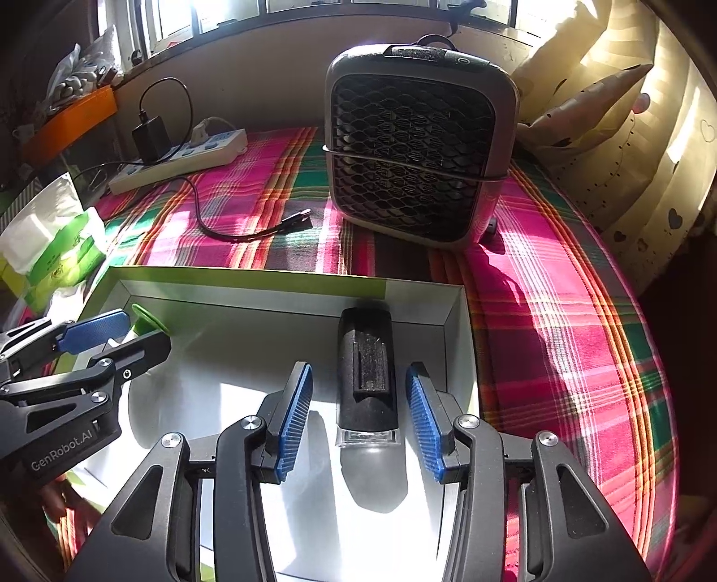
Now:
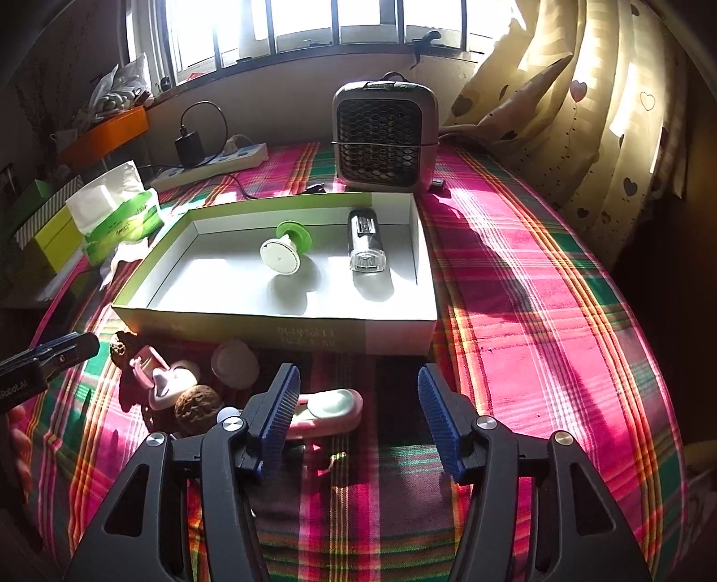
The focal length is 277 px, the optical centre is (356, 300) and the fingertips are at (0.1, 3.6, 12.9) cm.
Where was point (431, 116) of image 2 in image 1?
[509, 123]
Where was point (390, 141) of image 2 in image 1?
[428, 161]
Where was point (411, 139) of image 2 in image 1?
[467, 163]
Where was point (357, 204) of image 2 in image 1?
[360, 294]
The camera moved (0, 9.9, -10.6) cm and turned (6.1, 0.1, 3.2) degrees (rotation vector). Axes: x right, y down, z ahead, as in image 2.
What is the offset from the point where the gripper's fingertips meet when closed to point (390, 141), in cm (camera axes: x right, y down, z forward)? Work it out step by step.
In image 1: (428, 161)
Lens distortion: too large to triangulate
Estimated depth ≈ 24.9 cm
Right of the camera ≈ 3.5 cm
Down from the camera ≈ -16.4 cm
Offset = (right, down, depth) - fingertips = (3.5, -16.4, 24.9) - (0.1, 3.6, 12.9) = (3.4, -20.0, 12.0) cm
Would closing now pinch that exact spot? no
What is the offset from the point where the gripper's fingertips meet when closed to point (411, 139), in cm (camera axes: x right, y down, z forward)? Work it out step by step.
In image 1: (467, 163)
Lens distortion: too large to triangulate
Estimated depth ≈ 23.9 cm
Right of the camera ≈ 5.5 cm
Down from the camera ≈ -16.2 cm
Offset = (right, down, depth) - fingertips = (5.5, -16.2, 23.9) - (0.1, 3.6, 12.9) = (5.4, -19.8, 11.0) cm
Would closing now pinch that exact spot? no
